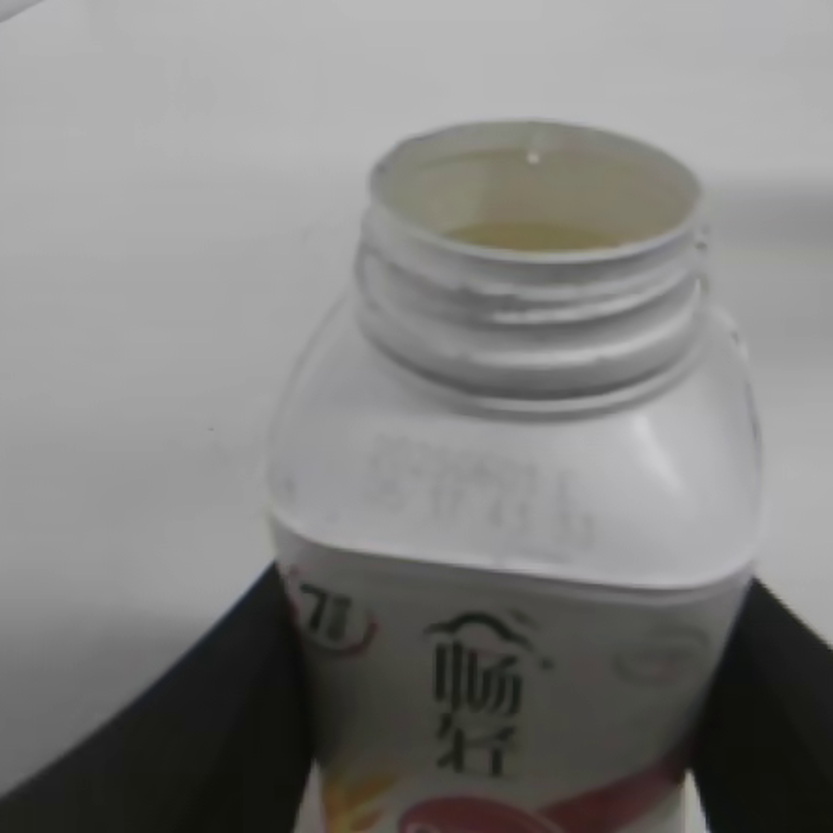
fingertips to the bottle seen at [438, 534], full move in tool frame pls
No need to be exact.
left: 0 inches, up: 1 inch and back: 1 inch
